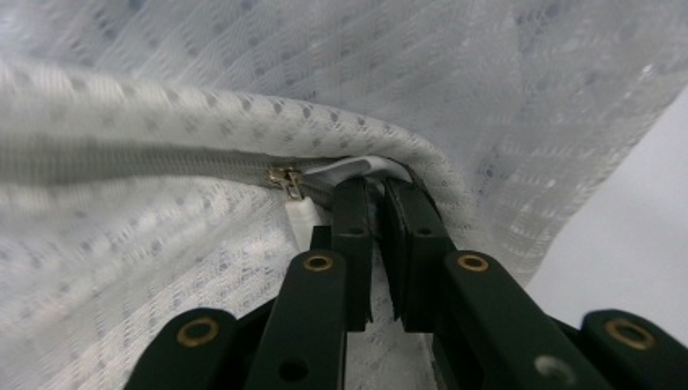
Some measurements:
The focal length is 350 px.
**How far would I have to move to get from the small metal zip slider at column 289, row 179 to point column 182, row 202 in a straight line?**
about 0.036 m

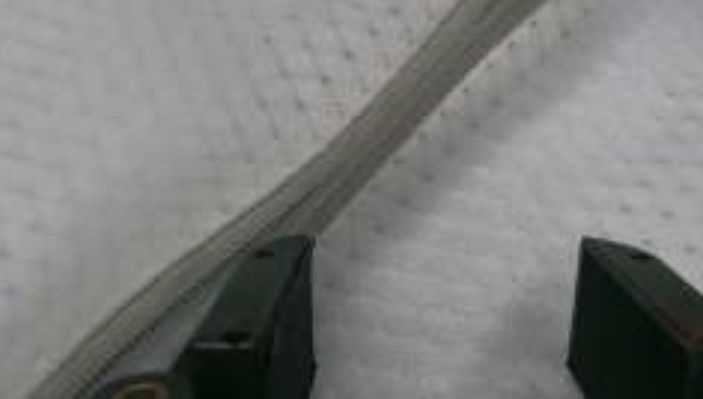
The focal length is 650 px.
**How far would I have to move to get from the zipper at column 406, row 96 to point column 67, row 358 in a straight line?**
about 0.081 m

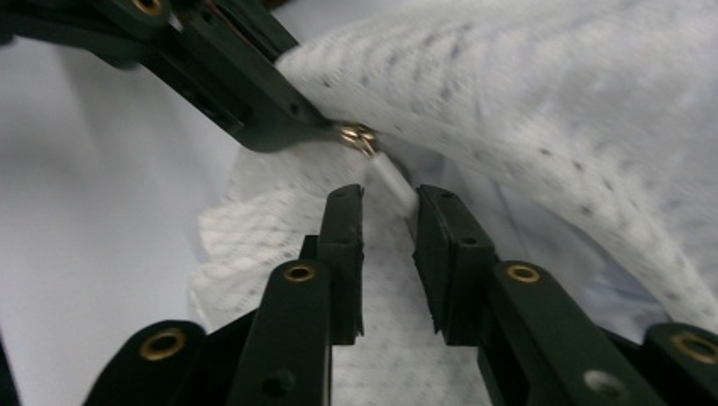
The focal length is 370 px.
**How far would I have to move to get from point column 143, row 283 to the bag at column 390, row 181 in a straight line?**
about 0.114 m

